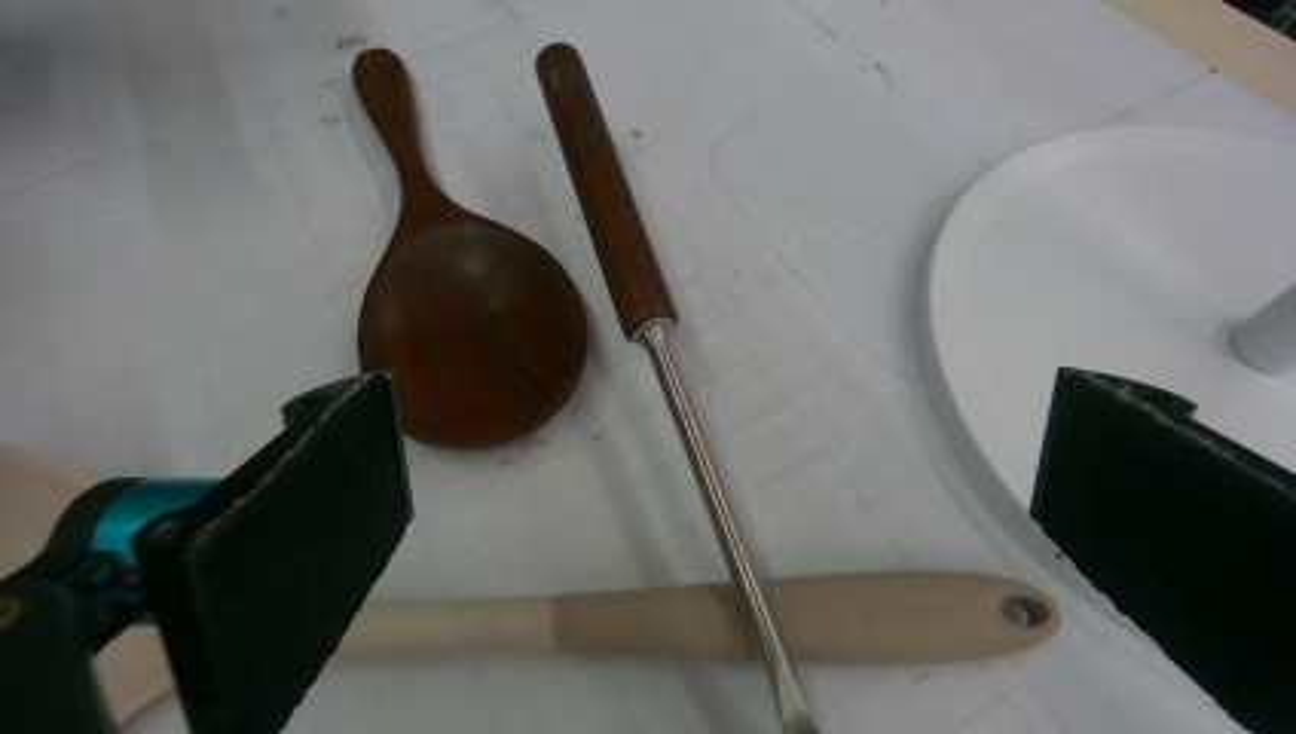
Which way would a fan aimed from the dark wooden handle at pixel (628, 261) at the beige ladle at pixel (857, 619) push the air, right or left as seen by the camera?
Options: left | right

right

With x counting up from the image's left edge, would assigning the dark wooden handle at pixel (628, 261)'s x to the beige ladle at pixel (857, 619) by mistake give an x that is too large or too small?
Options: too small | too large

too small

